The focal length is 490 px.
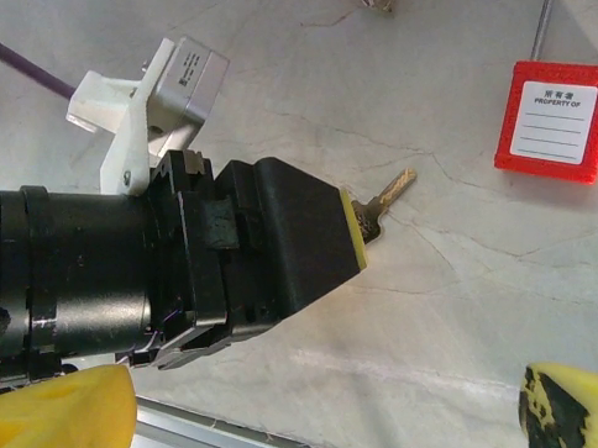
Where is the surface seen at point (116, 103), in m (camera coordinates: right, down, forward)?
(-0.079, -0.053, 0.212)

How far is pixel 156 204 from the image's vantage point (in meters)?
0.171

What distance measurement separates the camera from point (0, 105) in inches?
17.15

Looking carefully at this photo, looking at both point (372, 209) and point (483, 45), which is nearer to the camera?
point (483, 45)

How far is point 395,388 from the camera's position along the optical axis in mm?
247

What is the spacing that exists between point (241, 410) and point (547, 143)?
22.9 cm

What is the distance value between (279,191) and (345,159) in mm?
91

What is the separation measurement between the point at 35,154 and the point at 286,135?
25.1 cm

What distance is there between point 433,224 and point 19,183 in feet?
1.187

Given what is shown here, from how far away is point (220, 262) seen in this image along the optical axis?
15.5 centimetres

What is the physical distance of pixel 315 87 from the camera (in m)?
0.265

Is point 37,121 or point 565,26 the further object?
point 37,121

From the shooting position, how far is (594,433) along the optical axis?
0.225ft

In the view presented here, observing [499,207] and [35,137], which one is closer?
[499,207]

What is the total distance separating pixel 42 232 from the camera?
0.146 m

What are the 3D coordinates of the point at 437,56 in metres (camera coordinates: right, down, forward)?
(0.067, -0.081, 0.229)

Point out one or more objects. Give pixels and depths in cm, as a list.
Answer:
- padlock (559, 119): 18.5 cm

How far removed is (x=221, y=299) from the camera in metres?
0.146
